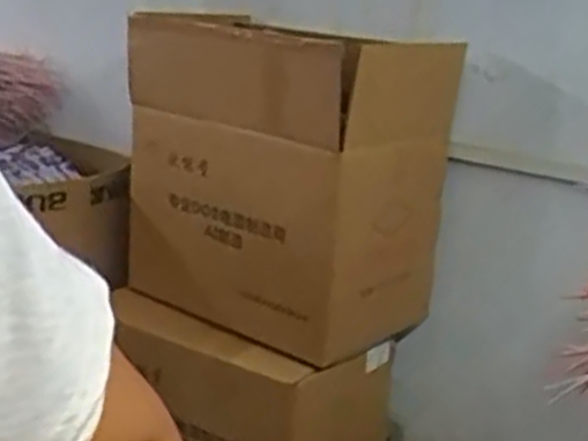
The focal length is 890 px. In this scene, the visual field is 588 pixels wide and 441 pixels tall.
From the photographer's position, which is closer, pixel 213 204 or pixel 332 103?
pixel 332 103

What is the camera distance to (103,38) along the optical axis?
1.737 metres

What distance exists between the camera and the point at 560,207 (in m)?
1.197

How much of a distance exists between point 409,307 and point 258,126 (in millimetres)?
432

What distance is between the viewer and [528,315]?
1.393 metres

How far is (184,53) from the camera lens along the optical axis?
158.0cm

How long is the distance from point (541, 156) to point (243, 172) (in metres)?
0.488

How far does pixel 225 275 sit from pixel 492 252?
1.455ft

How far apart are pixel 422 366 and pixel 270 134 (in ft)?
1.997

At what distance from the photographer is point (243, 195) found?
1476 mm

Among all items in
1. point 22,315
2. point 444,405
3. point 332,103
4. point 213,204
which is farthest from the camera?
point 444,405

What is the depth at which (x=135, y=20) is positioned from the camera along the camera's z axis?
5.343ft

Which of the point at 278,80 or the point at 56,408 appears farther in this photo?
the point at 278,80

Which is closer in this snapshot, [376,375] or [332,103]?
[332,103]

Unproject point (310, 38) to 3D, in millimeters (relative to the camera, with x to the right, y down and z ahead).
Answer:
(26, -286, 1396)

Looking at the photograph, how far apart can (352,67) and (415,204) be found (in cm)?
29.5

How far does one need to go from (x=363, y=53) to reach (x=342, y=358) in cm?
52.0

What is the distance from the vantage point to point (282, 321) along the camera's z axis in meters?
1.417

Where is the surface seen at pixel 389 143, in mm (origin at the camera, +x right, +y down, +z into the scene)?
(149, -119, 1375)

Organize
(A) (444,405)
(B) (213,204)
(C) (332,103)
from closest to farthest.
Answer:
(C) (332,103), (B) (213,204), (A) (444,405)

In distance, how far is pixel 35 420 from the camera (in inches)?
11.67

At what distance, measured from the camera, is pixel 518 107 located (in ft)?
4.733

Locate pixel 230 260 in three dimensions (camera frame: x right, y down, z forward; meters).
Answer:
(-0.105, 0.066, 1.484)
